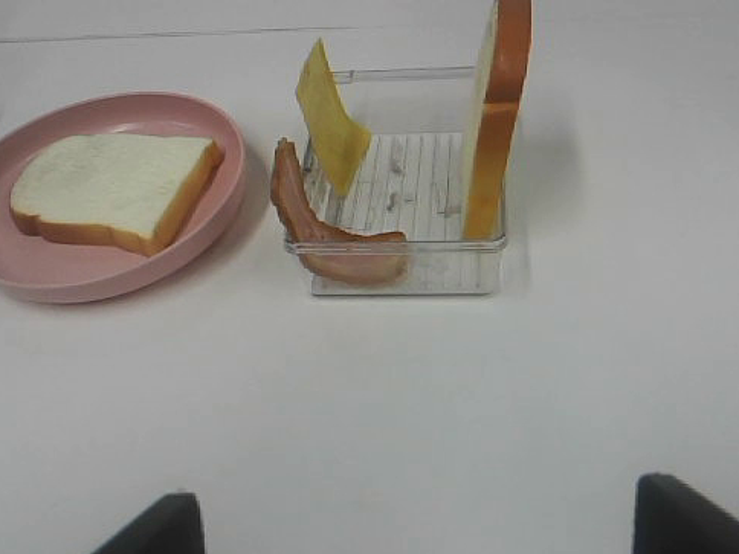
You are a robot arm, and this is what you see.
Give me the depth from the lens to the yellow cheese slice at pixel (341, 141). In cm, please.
54.3 centimetres

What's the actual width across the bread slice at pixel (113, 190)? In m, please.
0.126 metres

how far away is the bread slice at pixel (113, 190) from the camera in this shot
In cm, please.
51.6 centimetres

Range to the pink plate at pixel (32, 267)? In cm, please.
50.4 centimetres

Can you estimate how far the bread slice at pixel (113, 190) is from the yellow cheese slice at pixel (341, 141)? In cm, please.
15.8 centimetres

